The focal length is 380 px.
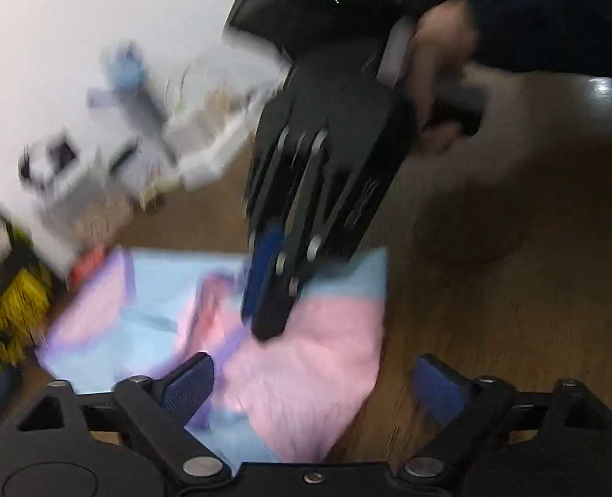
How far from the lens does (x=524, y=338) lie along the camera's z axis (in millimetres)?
149

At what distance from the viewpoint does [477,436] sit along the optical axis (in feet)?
0.217

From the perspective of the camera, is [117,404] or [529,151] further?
[529,151]

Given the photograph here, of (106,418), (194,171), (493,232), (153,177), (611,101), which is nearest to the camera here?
(106,418)

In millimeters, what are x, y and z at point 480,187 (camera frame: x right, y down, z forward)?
(118, -43, 237)

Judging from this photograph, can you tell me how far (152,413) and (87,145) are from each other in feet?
2.081

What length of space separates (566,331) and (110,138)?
2.288 feet

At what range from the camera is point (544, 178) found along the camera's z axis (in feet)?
0.699

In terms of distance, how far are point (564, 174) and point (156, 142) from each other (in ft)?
2.113

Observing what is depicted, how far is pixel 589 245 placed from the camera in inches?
6.39

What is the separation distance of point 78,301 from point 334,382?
381mm

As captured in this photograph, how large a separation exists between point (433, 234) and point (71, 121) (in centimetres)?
60.9

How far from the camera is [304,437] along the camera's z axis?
155 mm

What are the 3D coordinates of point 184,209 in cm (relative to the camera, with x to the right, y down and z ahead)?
(-15.1, -5.0, 45.6)

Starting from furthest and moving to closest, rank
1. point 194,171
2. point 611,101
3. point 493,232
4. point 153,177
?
point 153,177, point 194,171, point 611,101, point 493,232

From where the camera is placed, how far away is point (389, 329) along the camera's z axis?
0.190 meters

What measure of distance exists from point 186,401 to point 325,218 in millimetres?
88

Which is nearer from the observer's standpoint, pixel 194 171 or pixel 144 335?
pixel 144 335

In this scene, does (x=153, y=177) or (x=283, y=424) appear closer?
(x=283, y=424)

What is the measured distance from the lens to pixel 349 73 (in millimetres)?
159

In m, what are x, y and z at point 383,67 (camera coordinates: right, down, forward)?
(0.034, -0.081, 0.153)

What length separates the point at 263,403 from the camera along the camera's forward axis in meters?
0.176

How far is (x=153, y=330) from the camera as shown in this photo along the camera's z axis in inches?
10.85
